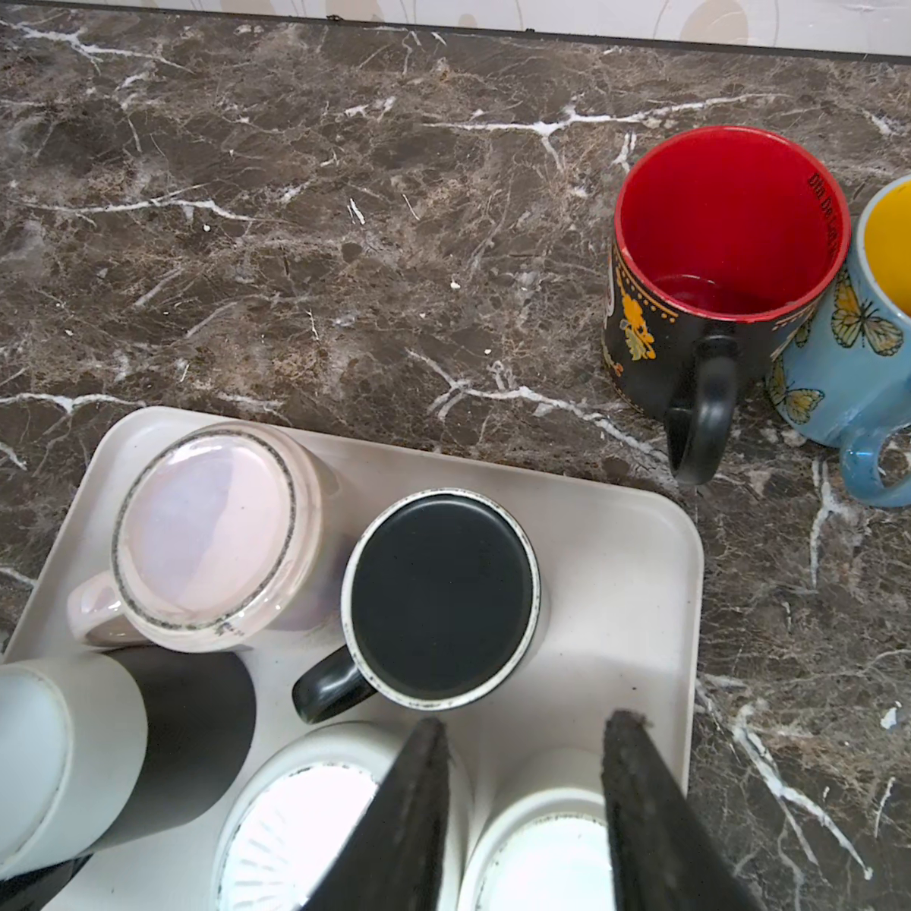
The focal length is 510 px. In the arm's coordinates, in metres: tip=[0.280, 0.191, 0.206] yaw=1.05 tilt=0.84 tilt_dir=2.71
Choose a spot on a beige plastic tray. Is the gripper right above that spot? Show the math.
Beige plastic tray: pixel (623, 568)
Where the gripper would land: (555, 688)
Gap right in the image ≈ 0.040 m
Gap up in the image ≈ 0.059 m
Image right, in the arm's axes = (cos(yaw), sin(yaw)) = (cos(1.05), sin(1.05)) = (0.498, 0.867)
Image up, in the arm's axes = (-sin(yaw), cos(yaw)) = (-0.867, 0.498)
Move = gap right × image right + gap up × image up = 0.040 × (0.498, 0.867) + 0.059 × (-0.867, 0.498) = (-0.031, 0.064) m
Goal = tip + move = (0.280, 0.191) + (-0.031, 0.064) = (0.249, 0.255) m
Distance to move = √((-0.031)² + 0.064²) = 0.071 m
Lined up (within 0.02 m)? 0.071 ≥ 0.02, so no
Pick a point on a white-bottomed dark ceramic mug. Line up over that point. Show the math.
White-bottomed dark ceramic mug: pixel (12, 758)
Where the gripper would land: (555, 688)
Gap right in the image ≈ -0.197 m
Gap up in the image ≈ -0.018 m
Image right, in the arm's axes = (cos(yaw), sin(yaw)) = (cos(1.05), sin(1.05)) = (0.498, 0.867)
Image up, in the arm's axes = (-sin(yaw), cos(yaw)) = (-0.867, 0.498)
Move = gap right × image right + gap up × image up = -0.197 × (0.498, 0.867) + (-0.018) × (-0.867, 0.498) = (-0.083, -0.180) m
Goal = tip + move = (0.280, 0.191) + (-0.083, -0.180) = (0.197, 0.011) m
Distance to move = √((-0.083)² + (-0.180)²) = 0.198 m
Lined up to begin with (within 0.02 m)? 0.198 ≥ 0.02, so no
